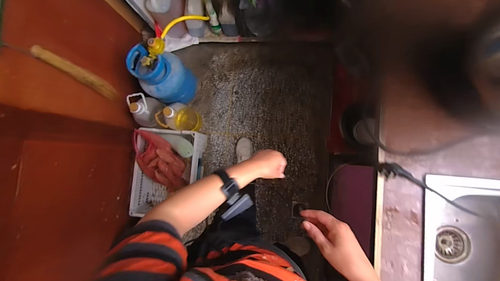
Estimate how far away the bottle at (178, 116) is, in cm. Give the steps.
Edge pixels: (154, 115), (201, 117)
True size ≈ 26.2 cm
Size in pixels = √((201 − 154)² + (117 − 115)²) = 47 px
Focal length ≈ 210 px
Depth = focal length × true size ÷ size in pixels = 210 × 26.2 ÷ 47 = 117.1 cm
